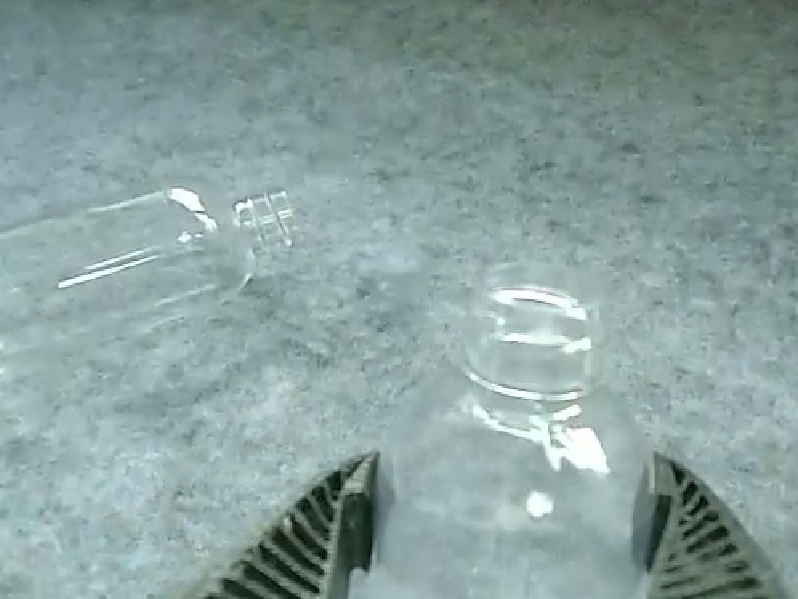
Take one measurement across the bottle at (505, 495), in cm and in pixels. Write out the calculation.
Physical span ≈ 3.8 cm
Edges: (377, 484), (633, 506)
Apparent span = √((633 − 377)² + (506 − 484)²) = 257 px
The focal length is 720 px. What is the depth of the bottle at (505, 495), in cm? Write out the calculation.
Distance from the camera = focal length × physical span / apparent span = 720 × 3.8 / 257 = 10.6 cm
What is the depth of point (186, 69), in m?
0.32
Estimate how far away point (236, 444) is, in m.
0.20
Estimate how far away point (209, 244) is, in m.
0.25
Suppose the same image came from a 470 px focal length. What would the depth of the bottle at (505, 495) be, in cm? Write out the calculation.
Distance from the camera = focal length × physical span / apparent span = 470 × 3.8 / 257 = 6.9 cm
